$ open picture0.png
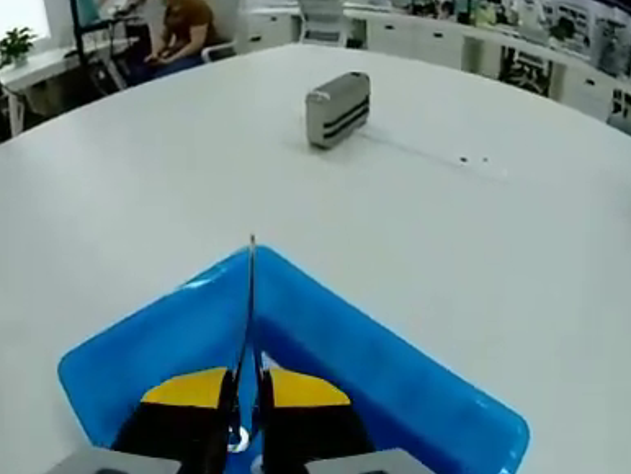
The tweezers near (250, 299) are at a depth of eighteen centimetres.
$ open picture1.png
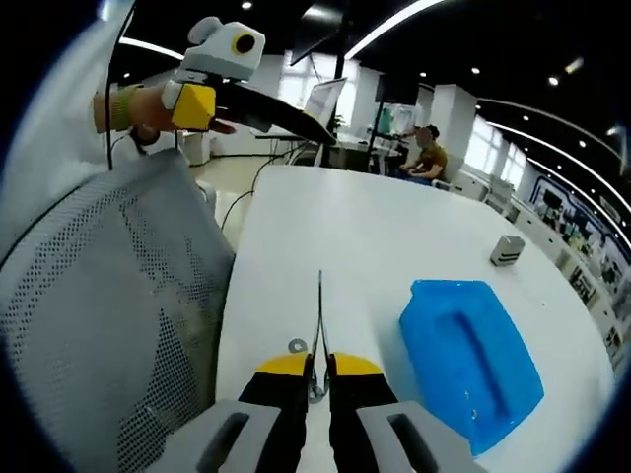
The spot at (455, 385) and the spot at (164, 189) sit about twenty-nine centimetres from each other.
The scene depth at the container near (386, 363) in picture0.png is fourteen centimetres.
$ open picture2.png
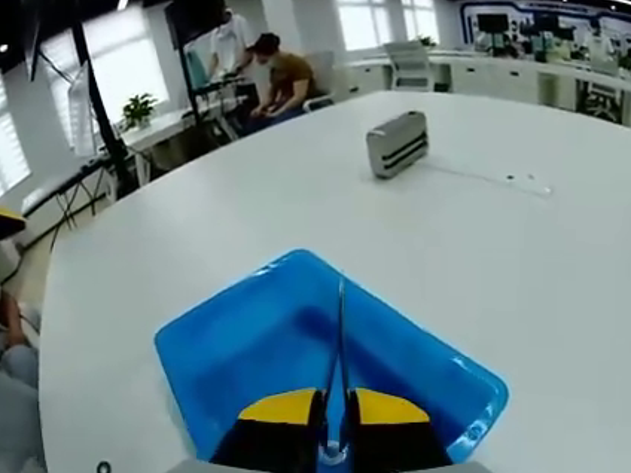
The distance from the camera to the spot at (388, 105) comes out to eighty-one centimetres.
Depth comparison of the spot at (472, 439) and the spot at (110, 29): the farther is the spot at (110, 29).
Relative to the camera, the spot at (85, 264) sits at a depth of forty-one centimetres.
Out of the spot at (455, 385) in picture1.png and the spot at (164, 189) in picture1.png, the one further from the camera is the spot at (164, 189) in picture1.png.
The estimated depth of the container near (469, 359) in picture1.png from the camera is sixteen centimetres.
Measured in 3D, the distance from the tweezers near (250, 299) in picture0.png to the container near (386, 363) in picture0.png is eight centimetres.
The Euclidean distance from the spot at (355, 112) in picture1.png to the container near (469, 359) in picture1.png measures four hundred sixty-two centimetres.
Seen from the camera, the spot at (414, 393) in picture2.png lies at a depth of sixteen centimetres.
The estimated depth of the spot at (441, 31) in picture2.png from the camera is five hundred fifty centimetres.
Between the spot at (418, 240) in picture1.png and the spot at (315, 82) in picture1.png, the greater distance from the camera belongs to the spot at (315, 82) in picture1.png.
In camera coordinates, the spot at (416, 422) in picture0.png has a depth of fourteen centimetres.
